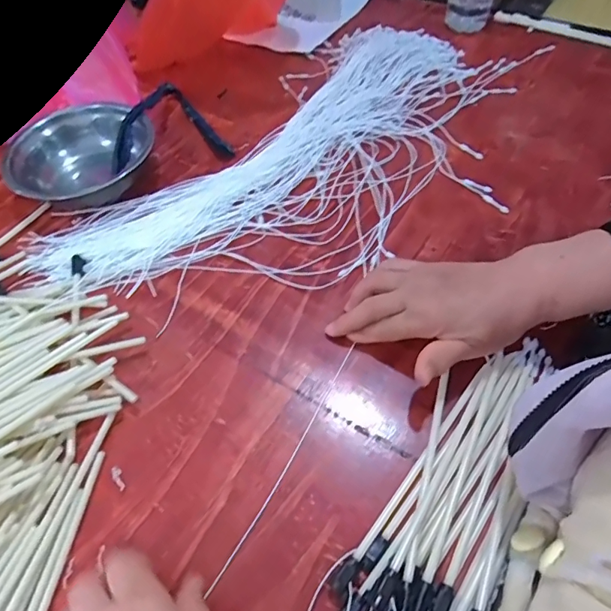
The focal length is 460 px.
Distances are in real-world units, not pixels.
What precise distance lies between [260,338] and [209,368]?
5.3cm

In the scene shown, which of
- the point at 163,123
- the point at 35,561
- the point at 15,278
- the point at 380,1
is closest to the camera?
the point at 35,561

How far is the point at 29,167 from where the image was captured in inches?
20.47

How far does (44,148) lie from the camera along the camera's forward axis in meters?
0.52

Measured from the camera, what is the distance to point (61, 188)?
0.54m

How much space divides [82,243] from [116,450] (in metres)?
0.23

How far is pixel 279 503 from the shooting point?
33.8 cm

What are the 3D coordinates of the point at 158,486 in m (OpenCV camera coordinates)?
(-0.113, 0.138, 0.349)

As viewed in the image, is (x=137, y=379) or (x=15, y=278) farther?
(x=15, y=278)

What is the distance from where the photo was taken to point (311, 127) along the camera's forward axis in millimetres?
557

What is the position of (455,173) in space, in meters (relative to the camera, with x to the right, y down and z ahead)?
(0.172, -0.150, 0.520)

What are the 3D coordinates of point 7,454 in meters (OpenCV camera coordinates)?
(-0.221, 0.110, 0.337)

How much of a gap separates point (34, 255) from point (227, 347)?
23.6cm

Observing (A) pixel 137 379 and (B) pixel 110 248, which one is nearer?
(A) pixel 137 379

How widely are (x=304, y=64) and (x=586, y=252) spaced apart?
0.51 metres

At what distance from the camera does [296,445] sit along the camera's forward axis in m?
0.36

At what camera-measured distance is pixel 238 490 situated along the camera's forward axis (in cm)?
34.5

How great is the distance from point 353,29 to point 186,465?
69.8 centimetres

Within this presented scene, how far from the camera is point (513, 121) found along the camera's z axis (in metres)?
0.56

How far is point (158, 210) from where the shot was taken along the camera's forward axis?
49.8 centimetres

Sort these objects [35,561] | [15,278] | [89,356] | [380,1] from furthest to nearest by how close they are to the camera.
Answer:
1. [380,1]
2. [15,278]
3. [89,356]
4. [35,561]

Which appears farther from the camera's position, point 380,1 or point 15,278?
point 380,1

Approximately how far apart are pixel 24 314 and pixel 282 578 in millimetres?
324
